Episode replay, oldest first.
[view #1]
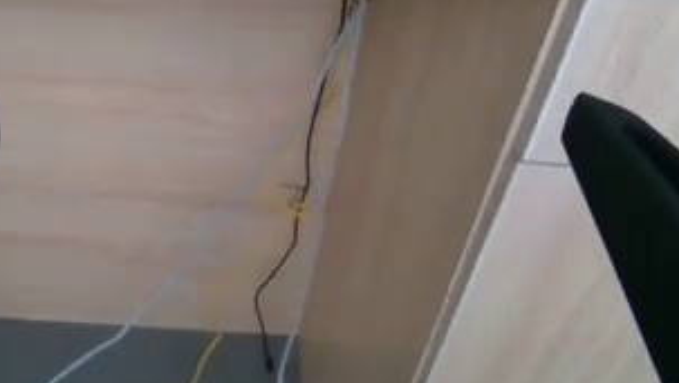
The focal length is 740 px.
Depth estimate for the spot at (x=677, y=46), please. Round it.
approx. 47 cm
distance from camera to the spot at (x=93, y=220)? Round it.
approx. 112 cm
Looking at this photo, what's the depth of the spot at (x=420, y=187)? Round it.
approx. 69 cm
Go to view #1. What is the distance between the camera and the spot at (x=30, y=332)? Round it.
approx. 123 cm
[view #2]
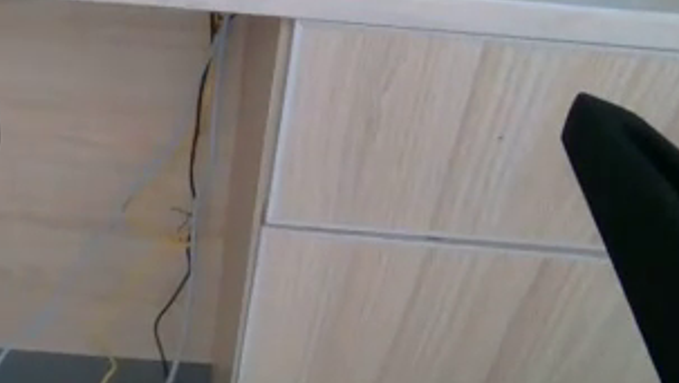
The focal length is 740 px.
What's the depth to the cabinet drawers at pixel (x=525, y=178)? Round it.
approx. 42 cm
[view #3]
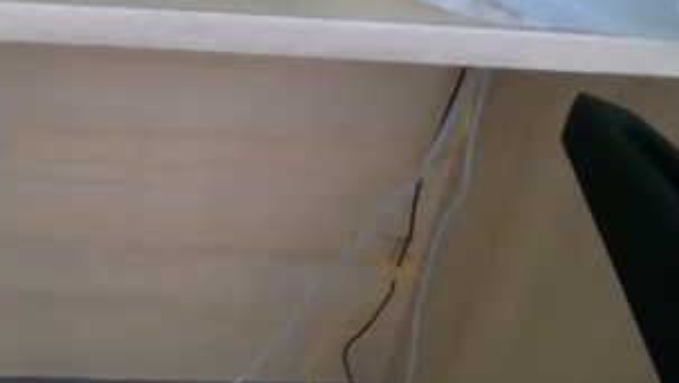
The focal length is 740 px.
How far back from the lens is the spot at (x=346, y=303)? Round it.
approx. 112 cm
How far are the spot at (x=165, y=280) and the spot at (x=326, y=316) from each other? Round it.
approx. 25 cm
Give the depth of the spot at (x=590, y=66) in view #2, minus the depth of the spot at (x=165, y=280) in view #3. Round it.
-70 cm
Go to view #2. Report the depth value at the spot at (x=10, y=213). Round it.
approx. 101 cm
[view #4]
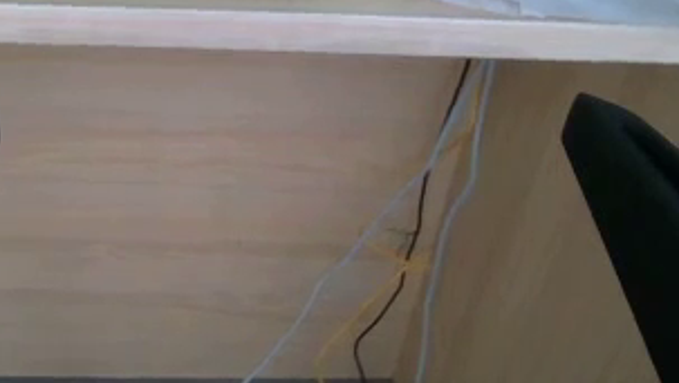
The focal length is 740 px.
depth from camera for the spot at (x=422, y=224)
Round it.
approx. 102 cm
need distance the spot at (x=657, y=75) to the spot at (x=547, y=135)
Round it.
approx. 17 cm
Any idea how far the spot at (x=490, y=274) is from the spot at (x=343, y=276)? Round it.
approx. 26 cm
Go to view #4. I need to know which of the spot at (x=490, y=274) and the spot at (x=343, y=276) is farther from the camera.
the spot at (x=343, y=276)
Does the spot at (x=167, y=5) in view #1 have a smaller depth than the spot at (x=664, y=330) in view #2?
no
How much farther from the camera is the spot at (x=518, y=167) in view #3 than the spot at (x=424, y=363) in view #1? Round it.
14 cm
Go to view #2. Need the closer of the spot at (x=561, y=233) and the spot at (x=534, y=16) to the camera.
the spot at (x=534, y=16)
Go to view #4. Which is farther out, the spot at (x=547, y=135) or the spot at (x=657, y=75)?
the spot at (x=547, y=135)
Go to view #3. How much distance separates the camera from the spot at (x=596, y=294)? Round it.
approx. 67 cm
